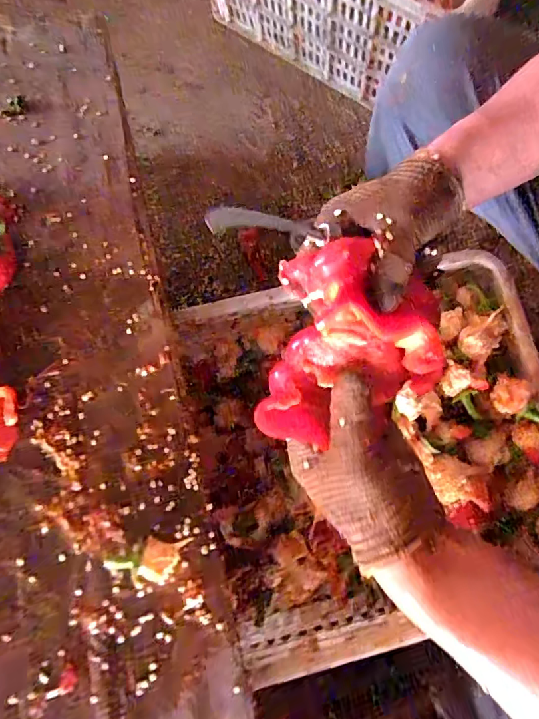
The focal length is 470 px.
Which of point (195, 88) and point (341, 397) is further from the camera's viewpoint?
point (195, 88)

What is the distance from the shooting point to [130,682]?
1.479 feet

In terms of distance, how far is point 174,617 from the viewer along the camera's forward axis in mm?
454

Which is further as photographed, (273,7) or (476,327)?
(273,7)

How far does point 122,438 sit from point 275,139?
67.6 cm

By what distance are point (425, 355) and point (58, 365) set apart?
1.132 ft

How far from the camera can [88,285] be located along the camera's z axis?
0.486m

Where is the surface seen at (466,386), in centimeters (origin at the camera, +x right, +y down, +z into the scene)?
(21.5, 2.5, 50.1)

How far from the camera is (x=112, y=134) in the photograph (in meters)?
0.504

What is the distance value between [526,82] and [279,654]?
56.2 cm

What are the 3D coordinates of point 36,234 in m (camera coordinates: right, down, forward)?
(-0.231, -0.132, 0.493)

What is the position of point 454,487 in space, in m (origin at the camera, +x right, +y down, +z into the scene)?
(0.193, 0.126, 0.499)

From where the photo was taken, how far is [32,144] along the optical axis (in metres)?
0.508

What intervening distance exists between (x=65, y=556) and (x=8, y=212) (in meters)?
0.329

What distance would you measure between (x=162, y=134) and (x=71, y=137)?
0.444m

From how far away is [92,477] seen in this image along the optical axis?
18.41 inches

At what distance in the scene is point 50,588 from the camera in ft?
1.522

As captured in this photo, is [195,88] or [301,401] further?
[195,88]

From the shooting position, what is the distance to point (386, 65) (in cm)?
73.1

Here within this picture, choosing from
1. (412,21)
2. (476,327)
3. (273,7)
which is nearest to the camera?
(476,327)

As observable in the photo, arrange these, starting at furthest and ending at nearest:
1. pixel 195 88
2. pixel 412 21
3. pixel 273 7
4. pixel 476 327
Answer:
1. pixel 195 88
2. pixel 273 7
3. pixel 412 21
4. pixel 476 327

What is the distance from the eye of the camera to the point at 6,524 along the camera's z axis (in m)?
0.472

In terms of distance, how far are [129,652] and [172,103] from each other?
2.861 ft
